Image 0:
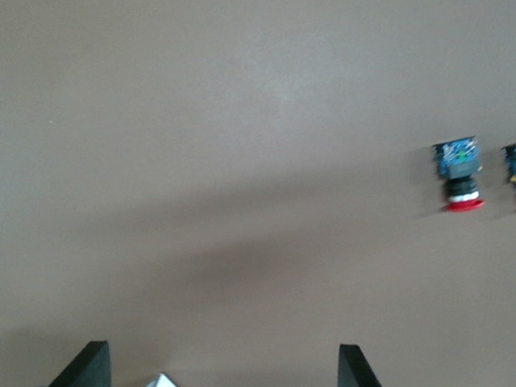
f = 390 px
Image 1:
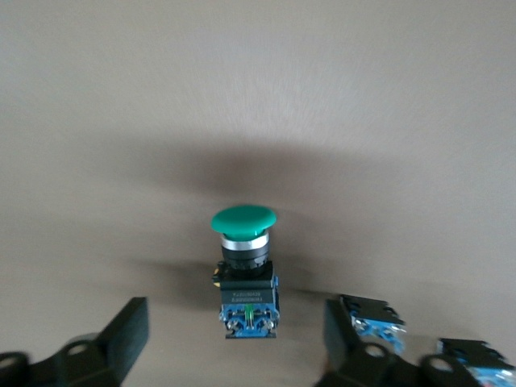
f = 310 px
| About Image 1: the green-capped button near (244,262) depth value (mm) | 184 |
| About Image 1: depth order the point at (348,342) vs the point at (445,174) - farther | point at (445,174) |
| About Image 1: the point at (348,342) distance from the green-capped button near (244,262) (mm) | 83 |
